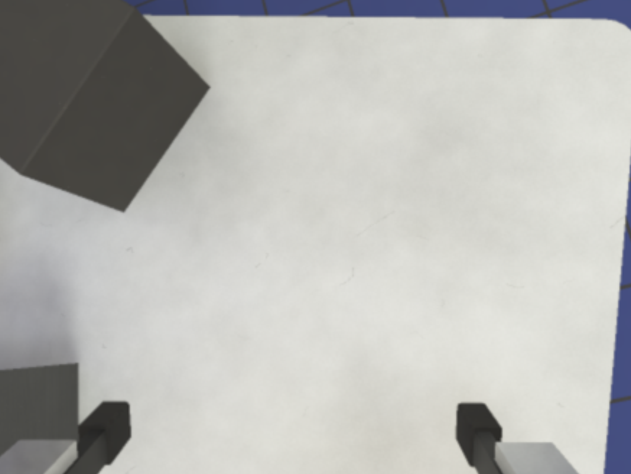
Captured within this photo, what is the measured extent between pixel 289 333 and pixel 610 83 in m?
0.18

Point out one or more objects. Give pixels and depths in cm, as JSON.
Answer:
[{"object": "box", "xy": [25, 54], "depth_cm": 20.2}]

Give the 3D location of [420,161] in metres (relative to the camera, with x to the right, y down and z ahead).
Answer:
(0.048, -0.034, 0.225)

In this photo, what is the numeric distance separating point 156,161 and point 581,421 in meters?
0.23

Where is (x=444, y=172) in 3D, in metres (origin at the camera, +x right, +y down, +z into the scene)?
(0.057, -0.029, 0.221)

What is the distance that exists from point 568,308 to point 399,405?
0.08m

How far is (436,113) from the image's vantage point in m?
0.23

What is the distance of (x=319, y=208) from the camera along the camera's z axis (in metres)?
0.23

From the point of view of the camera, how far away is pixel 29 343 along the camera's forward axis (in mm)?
257

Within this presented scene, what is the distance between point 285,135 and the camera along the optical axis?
0.797 ft

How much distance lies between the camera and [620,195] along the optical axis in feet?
0.66

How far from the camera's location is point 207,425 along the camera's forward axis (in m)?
0.23

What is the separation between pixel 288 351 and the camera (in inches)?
8.81

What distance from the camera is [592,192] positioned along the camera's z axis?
0.20 metres

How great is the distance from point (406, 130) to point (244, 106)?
82 millimetres
